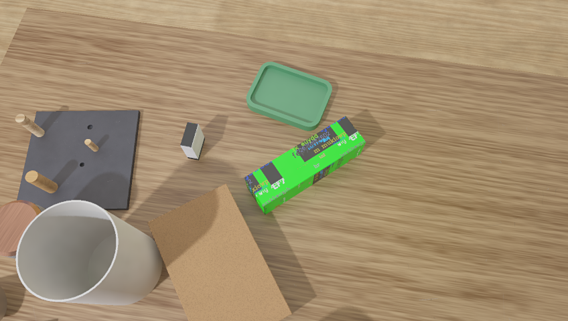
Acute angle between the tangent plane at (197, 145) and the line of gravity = 0°
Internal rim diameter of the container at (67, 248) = 99 millimetres
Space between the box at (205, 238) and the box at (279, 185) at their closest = 26 millimetres
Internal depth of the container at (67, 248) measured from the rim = 159 millimetres
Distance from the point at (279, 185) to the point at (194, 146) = 138 millimetres
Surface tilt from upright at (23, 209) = 90°
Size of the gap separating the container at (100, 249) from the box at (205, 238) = 7 millimetres
